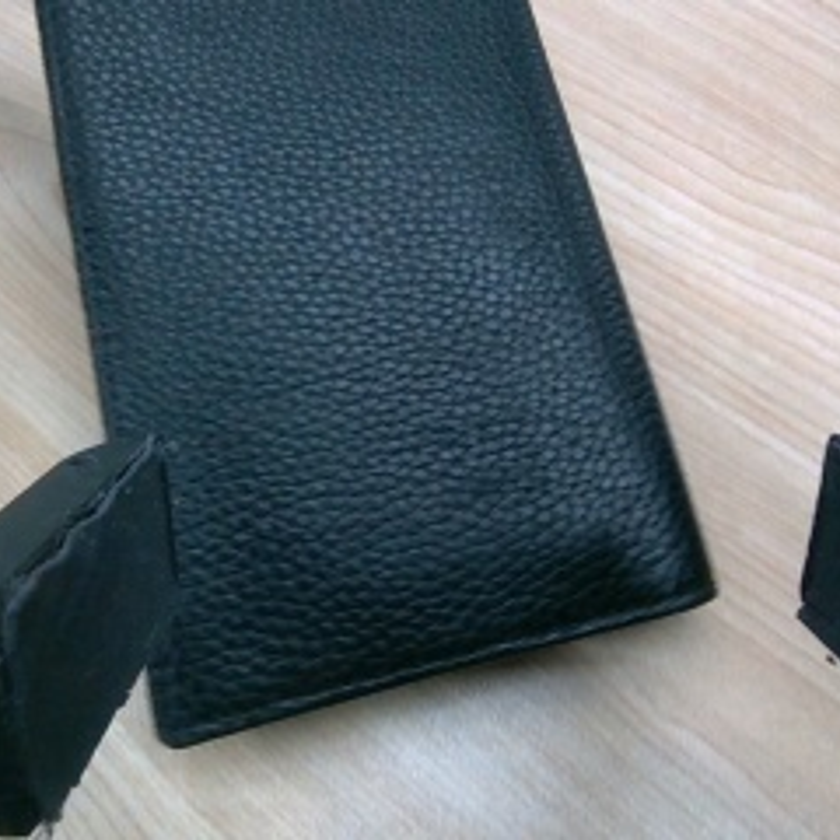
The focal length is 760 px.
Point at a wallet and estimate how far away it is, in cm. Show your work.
Location: (365, 341)
Endpoints: (100, 376), (603, 239)
Span in the image = √((603 - 100)² + (376 - 239)²) = 521 px
Actual span ≈ 10.5 cm
Depth = focal length · actual span / span in the image = 760 · 10.5 / 521 = 15.3 cm
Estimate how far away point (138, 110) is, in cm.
16.0
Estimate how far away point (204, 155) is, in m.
0.16
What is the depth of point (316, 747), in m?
0.13
